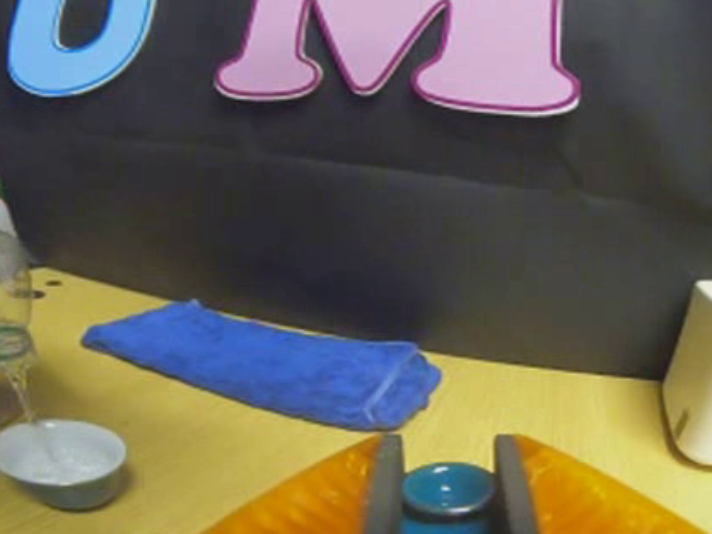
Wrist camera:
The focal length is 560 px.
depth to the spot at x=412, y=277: 60 centimetres
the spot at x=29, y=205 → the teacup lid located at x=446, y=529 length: 84 centimetres
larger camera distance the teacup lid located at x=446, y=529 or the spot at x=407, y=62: The spot at x=407, y=62
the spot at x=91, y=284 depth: 80 centimetres
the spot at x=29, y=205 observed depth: 74 centimetres
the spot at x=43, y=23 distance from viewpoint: 64 centimetres
